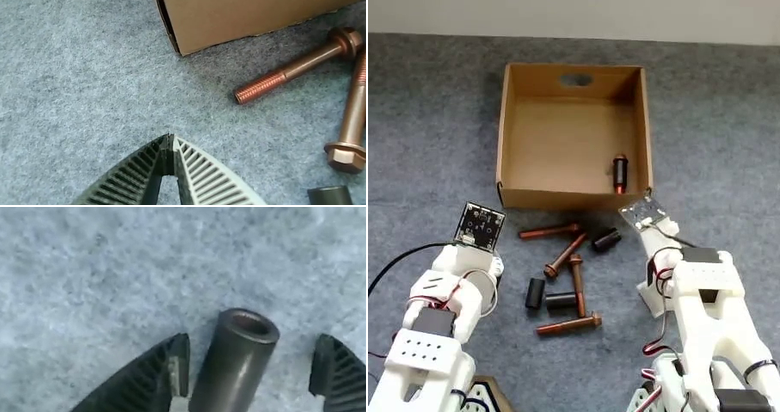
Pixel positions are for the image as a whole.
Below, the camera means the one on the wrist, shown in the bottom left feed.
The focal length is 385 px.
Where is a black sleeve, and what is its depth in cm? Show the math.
Location: (233, 372)
Opposite edges: (204, 361), (259, 381)
Span in the image = √((259 - 204)² + (381 - 361)²) = 59 px
Real span ≈ 1.8 cm
Depth = focal length × real span / span in the image = 385 × 1.8 / 59 = 11.7 cm
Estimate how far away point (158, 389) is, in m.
0.098
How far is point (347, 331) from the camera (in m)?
0.121
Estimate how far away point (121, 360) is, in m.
0.122
